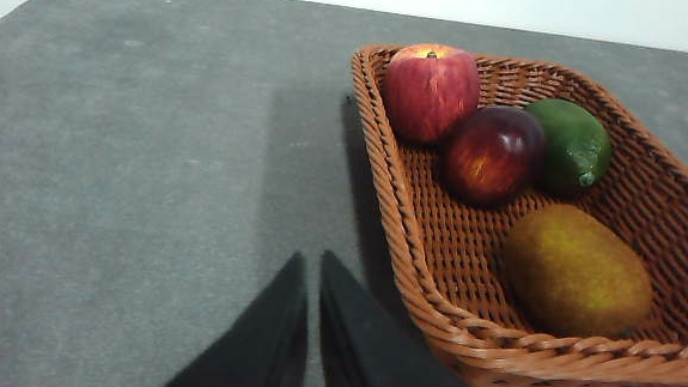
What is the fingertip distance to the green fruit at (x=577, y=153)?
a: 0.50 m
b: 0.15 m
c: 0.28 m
c: 0.28 m
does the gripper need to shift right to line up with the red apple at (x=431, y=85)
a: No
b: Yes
b: Yes
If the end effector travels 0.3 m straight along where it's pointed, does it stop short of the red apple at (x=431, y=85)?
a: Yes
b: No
b: No
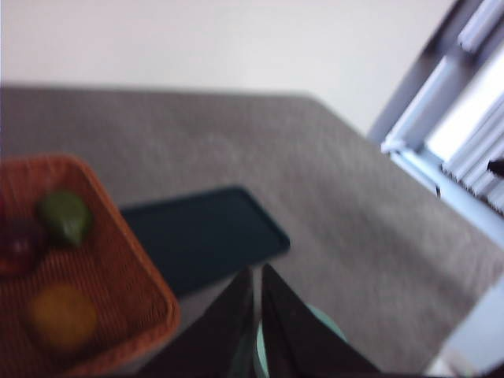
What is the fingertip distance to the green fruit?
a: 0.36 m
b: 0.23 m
a: 0.36 m
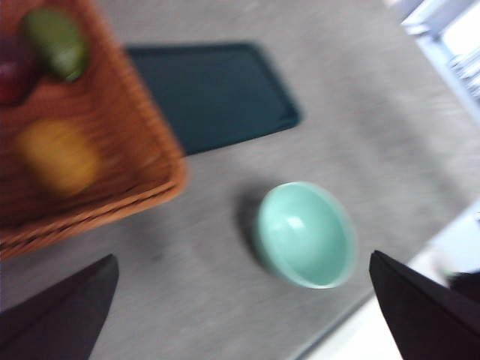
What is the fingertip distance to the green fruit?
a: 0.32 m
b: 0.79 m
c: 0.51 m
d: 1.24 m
a: 0.32 m
